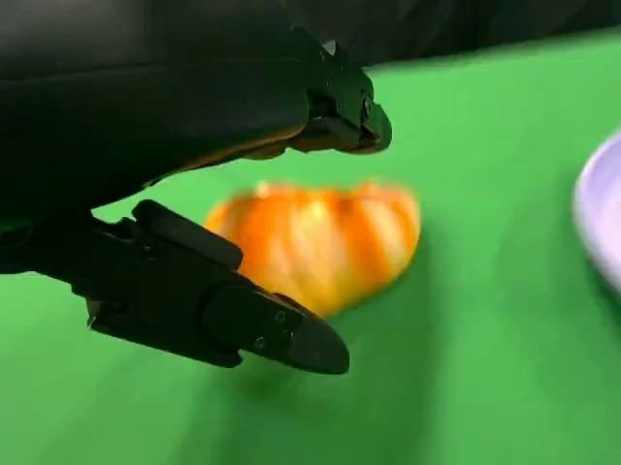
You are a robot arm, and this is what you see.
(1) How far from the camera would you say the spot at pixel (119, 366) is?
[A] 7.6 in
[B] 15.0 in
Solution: A
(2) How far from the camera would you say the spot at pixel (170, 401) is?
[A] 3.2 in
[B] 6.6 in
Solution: B
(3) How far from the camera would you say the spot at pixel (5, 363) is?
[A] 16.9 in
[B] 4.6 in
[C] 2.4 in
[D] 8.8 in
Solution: D
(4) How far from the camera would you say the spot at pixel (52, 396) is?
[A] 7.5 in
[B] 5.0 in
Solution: A
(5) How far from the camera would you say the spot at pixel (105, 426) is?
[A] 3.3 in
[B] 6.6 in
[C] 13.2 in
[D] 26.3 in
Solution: B
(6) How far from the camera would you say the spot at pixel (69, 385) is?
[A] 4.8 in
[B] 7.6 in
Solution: B
